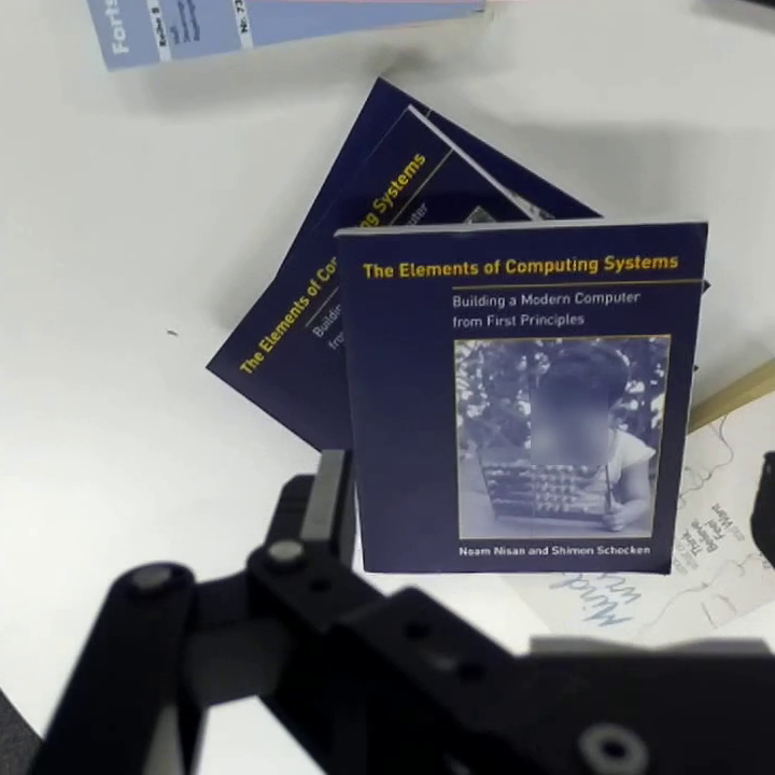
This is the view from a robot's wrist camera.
### If a sideways scanning beam hits the cream book at (645, 609) after the navy book at (525, 321), is it travelling toward the right or left? Answer in JSON.
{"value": "right"}

### After applying np.flipud to the image, which would appear higher, the dark-blue book at (420, 173) or the navy book at (525, 321)? Answer in JSON.
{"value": "the navy book"}

### If the photo were flipped horizontally, which side would the cream book at (645, 609) be on, left or right? Answer in JSON.
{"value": "left"}

### If a level laser beam moves upward across the image from its bottom, which of the cream book at (645, 609) or the navy book at (525, 321) does it cross first? Answer in JSON.
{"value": "the cream book"}

